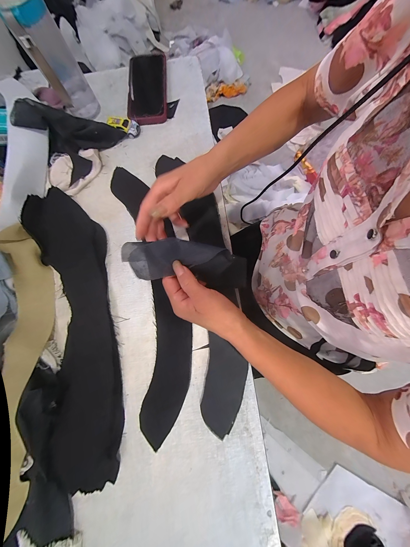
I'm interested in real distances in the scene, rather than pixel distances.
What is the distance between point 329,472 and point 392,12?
99.9 centimetres

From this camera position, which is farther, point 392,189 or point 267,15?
point 267,15

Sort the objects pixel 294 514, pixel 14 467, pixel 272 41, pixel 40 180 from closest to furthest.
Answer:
pixel 14 467 < pixel 40 180 < pixel 294 514 < pixel 272 41

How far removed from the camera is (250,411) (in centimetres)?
29.8

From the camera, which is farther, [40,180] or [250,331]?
[40,180]

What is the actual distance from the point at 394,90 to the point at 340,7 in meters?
1.290

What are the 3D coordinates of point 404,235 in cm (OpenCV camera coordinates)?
(16.3, -3.1, 16.2)

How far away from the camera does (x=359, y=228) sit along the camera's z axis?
0.649 feet

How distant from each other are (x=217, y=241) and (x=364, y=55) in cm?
26.2

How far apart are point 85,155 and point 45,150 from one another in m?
0.084

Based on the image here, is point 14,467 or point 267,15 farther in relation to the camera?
point 267,15

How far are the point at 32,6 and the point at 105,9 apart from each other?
912 millimetres

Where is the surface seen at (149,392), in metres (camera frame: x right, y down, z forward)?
(-0.087, 0.185, 0.309)

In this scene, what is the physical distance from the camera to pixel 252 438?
290 mm

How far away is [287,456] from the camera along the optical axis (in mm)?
646

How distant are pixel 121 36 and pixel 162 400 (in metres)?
1.383

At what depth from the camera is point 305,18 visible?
982 millimetres

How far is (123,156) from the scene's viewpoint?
39.5 centimetres

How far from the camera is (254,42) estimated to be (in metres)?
0.946

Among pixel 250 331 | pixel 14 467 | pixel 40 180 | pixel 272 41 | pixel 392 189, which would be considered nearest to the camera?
pixel 392 189

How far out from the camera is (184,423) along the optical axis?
29.8 cm

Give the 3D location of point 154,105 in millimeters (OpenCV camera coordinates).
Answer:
(-144, -478, 563)

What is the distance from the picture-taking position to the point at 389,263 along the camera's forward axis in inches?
6.85
